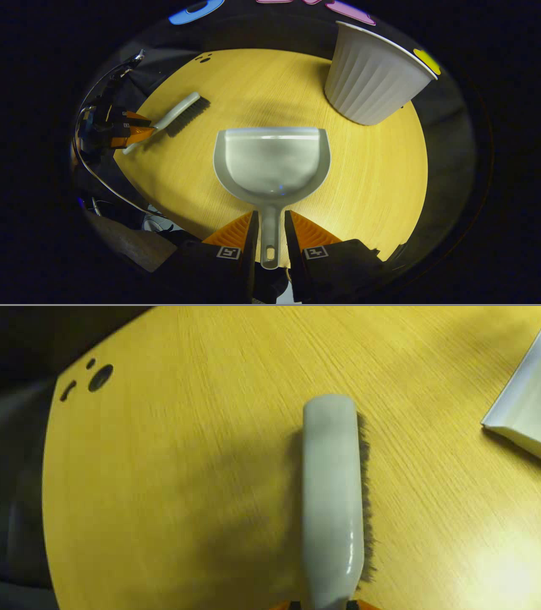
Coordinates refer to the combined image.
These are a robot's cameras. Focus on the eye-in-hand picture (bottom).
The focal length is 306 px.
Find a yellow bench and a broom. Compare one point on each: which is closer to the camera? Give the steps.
Yellow bench: pixel (181, 501), depth ~ 26.1 cm
Broom: pixel (330, 491), depth ~ 18.0 cm
Depths: 18.0 < 26.1
Closer: broom
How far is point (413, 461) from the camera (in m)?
0.228
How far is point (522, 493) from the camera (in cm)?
19.8
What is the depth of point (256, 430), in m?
0.268
